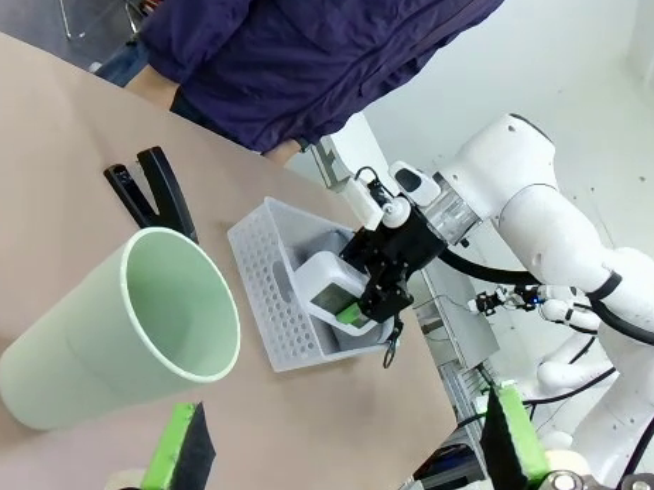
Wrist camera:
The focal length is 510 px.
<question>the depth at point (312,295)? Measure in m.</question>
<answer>Estimated at 0.630 meters.</answer>
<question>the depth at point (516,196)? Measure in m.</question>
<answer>Estimated at 0.584 meters.</answer>
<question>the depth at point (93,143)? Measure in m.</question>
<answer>Estimated at 0.493 meters.</answer>
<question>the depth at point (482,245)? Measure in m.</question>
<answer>Estimated at 3.205 meters.</answer>
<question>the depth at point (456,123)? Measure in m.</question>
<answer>Estimated at 3.062 meters.</answer>
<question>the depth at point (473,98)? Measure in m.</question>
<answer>Estimated at 2.881 meters.</answer>
